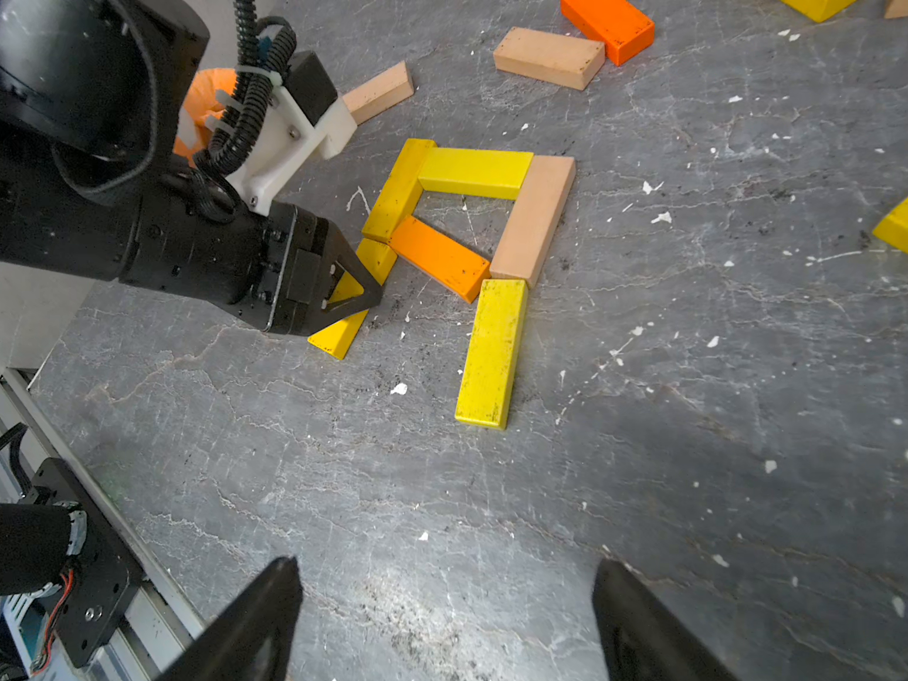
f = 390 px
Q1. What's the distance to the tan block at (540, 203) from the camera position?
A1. 26.9 centimetres

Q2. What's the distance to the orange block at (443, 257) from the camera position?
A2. 28.6 centimetres

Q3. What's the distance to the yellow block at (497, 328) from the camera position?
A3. 24.9 centimetres

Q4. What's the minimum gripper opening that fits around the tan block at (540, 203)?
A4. 3.3 centimetres

